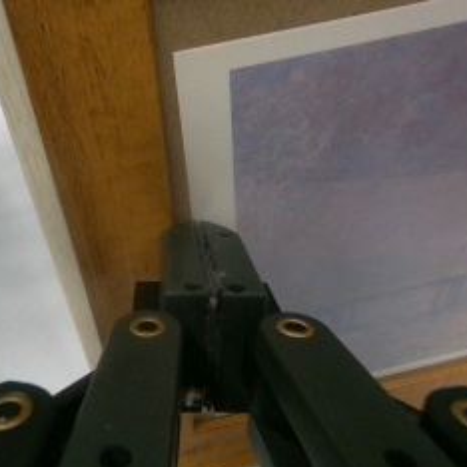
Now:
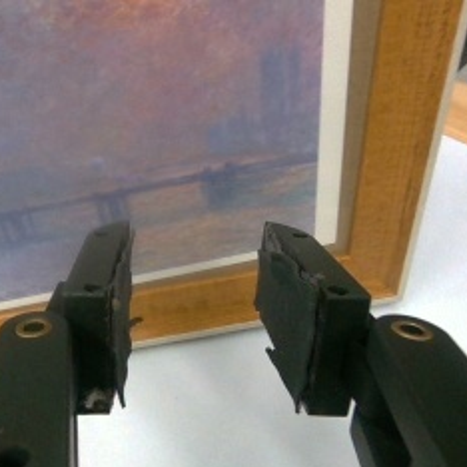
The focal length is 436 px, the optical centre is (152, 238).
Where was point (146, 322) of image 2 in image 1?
hidden
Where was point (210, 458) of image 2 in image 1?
out of view
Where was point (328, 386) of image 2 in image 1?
on the gripper
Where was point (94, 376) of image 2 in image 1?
on the gripper
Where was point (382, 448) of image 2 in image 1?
on the gripper
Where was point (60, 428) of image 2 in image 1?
on the gripper
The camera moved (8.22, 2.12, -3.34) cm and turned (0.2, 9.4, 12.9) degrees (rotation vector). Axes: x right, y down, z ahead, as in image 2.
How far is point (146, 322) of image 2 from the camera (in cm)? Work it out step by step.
In image 1: hidden, so can't triangulate
Depth by eye: about 21.5 cm
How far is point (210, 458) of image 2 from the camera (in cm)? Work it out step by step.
In image 1: out of view, so can't triangulate
Depth by eye: about 18.5 cm
